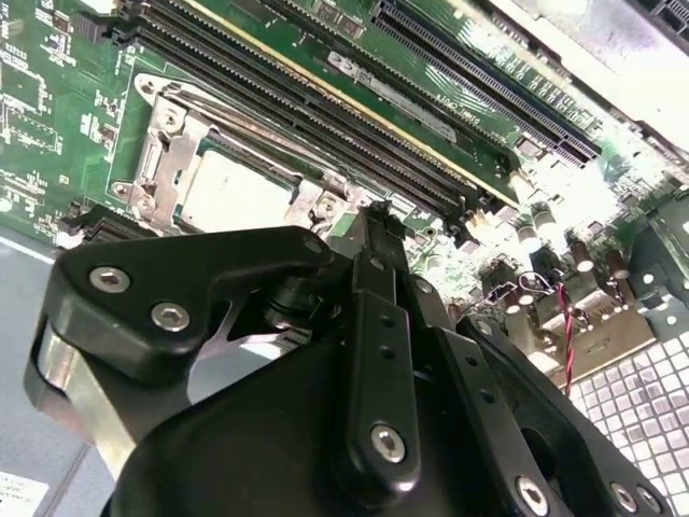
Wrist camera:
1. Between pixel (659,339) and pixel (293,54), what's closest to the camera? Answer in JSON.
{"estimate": "pixel (293,54)"}
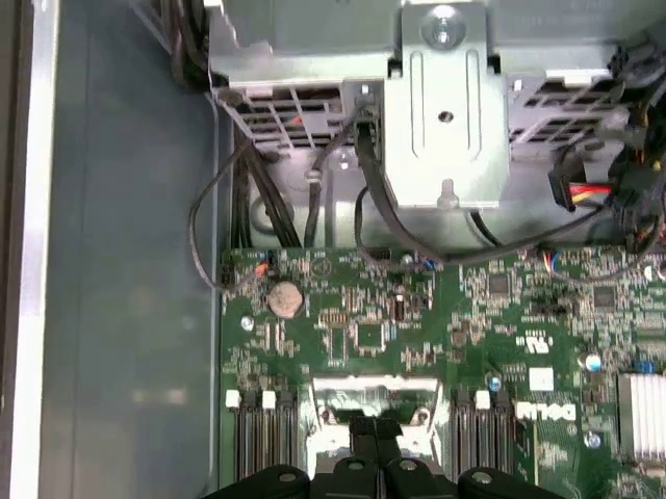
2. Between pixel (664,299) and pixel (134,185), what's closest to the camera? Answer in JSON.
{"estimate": "pixel (134,185)"}
